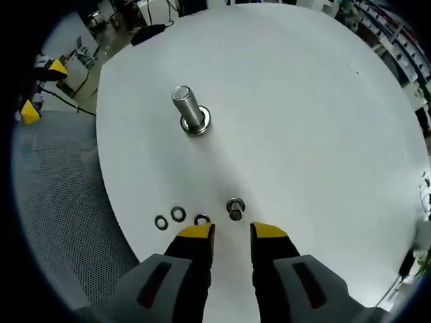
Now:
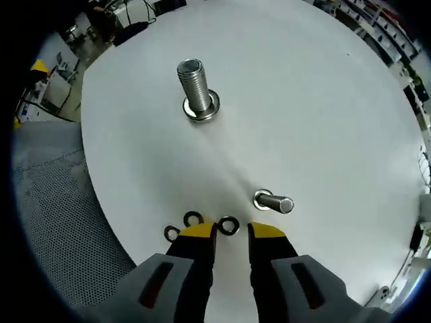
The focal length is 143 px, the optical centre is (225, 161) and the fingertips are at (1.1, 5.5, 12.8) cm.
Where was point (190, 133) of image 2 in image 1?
[185, 143]
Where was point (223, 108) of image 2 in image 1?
[216, 122]
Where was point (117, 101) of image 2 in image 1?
[129, 103]
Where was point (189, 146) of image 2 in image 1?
[183, 154]
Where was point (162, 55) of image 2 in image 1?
[172, 64]
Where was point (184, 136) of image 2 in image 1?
[180, 145]
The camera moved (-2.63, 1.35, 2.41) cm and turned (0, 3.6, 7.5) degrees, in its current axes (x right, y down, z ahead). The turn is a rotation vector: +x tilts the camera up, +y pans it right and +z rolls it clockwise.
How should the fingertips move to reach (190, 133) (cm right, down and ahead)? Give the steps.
Same point in image 1: (185, 143)
Lens distortion: small
Corrected for the turn = (185, 143) rotated by (0, -3.6, -7.5) degrees = (173, 149)
Shift in x = 173 - 190 = -17 px
Pixels from centre = 173 - 225 = -52 px
Depth = (focal length · move right - pixels from centre · move ahead) / shift = (143 · (-2.63) - (-52) · 2.41) / (-17) = (-376.09 - (-125.32)) / (-17) = -250.77 / (-17) = 14.8 cm
Right of the camera ≈ -3.8 cm
Down from the camera ≈ -3.0 cm
From the fingertips = (right, down, depth) - fingertips = (-3.8, -3.0, 14.8) - (1.1, 5.5, 12.8) = (-4.9, -8.5, 2.0) cm
Is that point where the fingertips would close? no
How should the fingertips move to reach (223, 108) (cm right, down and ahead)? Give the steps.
Same point in image 1: (216, 122)
Lens distortion: small
Corrected for the turn = (216, 122) rotated by (0, -3.6, -7.5) degrees = (202, 124)
Shift in x = 202 - 223 = -21 px
Pixels from centre = 202 - 225 = -23 px
Depth = (focal length · move right - pixels from centre · move ahead) / shift = (143 · (-2.63) - (-23) · 2.41) / (-21) = (-376.09 - (-55.43)) / (-21) = -320.66 / (-21) = 15.3 cm
Right of the camera ≈ -0.3 cm
Down from the camera ≈ -6.0 cm
From the fingertips = (right, down, depth) - fingertips = (-0.3, -6.0, 15.3) - (1.1, 5.5, 12.8) = (-1.4, -11.5, 2.5) cm
Is that point where the fingertips would close? no
